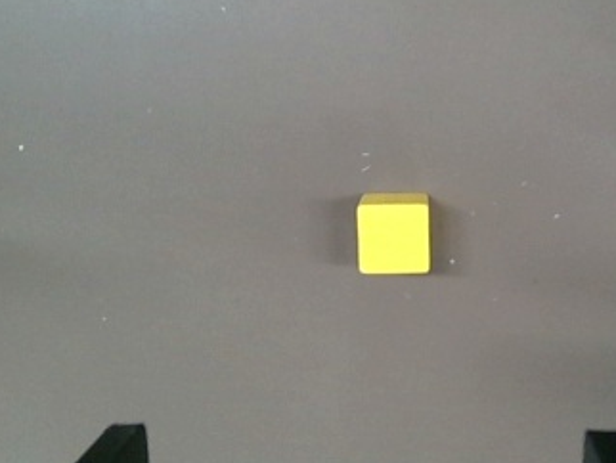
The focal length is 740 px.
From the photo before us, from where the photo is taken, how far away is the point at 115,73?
58.2cm

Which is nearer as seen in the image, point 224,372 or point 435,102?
point 435,102

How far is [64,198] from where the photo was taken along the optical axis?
611 mm

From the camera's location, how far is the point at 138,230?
0.61 metres

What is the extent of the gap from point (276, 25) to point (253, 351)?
10.03 inches

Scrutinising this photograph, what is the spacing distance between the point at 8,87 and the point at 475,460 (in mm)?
468

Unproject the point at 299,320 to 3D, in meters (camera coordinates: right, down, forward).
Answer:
(-0.005, 0.069, 0.597)

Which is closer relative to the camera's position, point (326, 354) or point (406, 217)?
point (406, 217)

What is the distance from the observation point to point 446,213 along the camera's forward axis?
557 mm

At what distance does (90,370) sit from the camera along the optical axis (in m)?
0.64

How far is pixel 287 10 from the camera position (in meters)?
0.55

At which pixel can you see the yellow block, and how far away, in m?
(393, 234), 0.519 m

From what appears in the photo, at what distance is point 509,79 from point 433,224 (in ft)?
0.41

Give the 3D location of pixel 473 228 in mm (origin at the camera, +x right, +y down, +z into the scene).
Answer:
(126, -2, 555)

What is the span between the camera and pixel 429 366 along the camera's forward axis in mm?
585

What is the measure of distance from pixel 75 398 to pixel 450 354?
12.14 inches

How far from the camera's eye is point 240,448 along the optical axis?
63.0 cm

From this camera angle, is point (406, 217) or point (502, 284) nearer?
point (406, 217)
